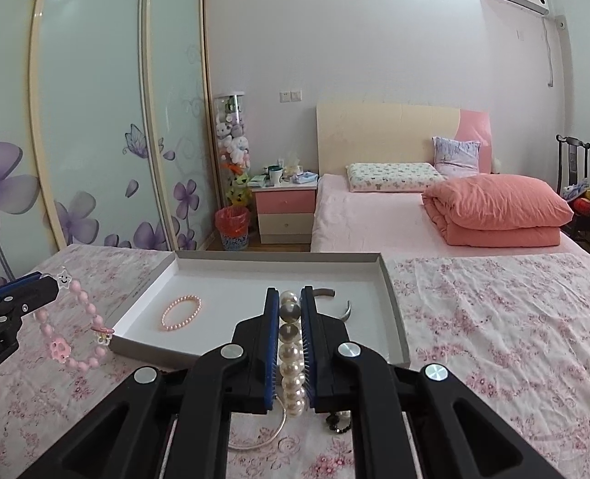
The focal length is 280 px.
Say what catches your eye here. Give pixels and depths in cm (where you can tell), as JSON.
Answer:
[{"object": "small pink pearl bracelet", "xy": [182, 313]}, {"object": "pearl strand", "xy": [291, 367]}, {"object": "tray", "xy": [244, 290], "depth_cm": 38.2}]

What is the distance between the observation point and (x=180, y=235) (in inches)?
69.76

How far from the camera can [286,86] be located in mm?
1973

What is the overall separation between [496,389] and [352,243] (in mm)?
969

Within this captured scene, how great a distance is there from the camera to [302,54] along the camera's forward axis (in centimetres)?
185.0

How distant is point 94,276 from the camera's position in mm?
420

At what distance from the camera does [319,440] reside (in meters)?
0.18

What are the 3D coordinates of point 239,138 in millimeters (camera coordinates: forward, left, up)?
(2016, 417, 765)

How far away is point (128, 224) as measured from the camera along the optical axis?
1279 mm

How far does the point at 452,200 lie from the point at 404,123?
116.4 cm

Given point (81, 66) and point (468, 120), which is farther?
point (468, 120)

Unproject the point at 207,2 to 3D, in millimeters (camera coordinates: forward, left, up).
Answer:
(1698, 744, 2020)

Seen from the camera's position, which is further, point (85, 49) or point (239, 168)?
point (239, 168)

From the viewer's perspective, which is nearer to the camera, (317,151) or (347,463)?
(347,463)

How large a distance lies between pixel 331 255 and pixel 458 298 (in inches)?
7.48

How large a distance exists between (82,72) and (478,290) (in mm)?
1506

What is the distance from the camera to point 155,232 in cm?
151.8

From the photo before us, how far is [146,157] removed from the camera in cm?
138.9
